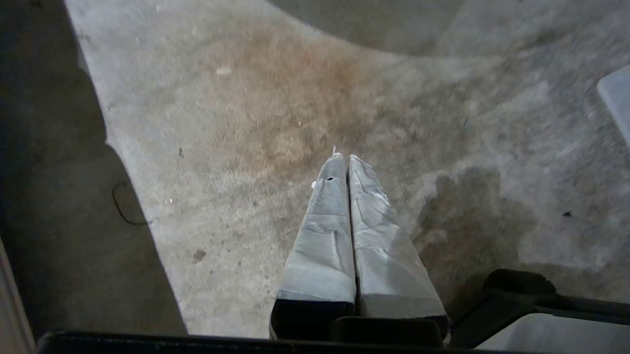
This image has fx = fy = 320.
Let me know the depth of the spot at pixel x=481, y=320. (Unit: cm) ~36.1 centimeters
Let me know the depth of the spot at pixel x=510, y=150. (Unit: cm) ~57.5 centimeters
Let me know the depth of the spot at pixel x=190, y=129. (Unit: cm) ~58.0 centimeters
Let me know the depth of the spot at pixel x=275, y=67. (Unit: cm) ~58.3 centimeters
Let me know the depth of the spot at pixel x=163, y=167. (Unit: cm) ~57.9 centimeters
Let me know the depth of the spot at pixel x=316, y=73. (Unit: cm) ~58.2 centimeters
